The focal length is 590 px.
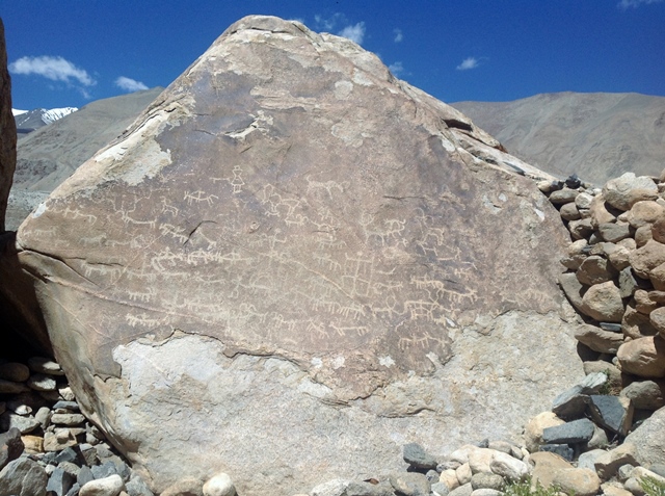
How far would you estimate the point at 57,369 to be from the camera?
3.87 metres

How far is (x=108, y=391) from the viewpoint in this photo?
3326 millimetres

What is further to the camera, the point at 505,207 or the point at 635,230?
the point at 505,207

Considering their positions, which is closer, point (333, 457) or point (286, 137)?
point (333, 457)

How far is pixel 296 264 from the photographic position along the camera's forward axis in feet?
12.5

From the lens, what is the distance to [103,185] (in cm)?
377

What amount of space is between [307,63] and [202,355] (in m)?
2.37

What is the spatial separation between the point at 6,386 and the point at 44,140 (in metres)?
32.9

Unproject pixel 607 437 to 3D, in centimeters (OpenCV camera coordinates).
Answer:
(150, 103, 324)

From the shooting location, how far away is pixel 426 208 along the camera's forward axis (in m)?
4.21

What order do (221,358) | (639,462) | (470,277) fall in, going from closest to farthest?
(639,462)
(221,358)
(470,277)

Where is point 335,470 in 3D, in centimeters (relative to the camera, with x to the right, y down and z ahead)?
(1, 121, 321)

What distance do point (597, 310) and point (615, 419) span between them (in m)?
0.80

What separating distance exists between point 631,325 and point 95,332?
3153 mm

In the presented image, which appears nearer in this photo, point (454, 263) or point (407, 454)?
point (407, 454)

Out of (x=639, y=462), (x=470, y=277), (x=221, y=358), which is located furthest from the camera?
(x=470, y=277)

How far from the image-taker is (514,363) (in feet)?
12.4

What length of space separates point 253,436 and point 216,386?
0.34m

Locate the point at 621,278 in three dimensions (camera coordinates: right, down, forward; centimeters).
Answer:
(177, 18, 362)

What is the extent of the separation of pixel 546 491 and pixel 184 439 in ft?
6.10

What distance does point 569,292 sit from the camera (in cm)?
408

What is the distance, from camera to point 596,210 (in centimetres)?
403

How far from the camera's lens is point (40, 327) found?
3887 mm
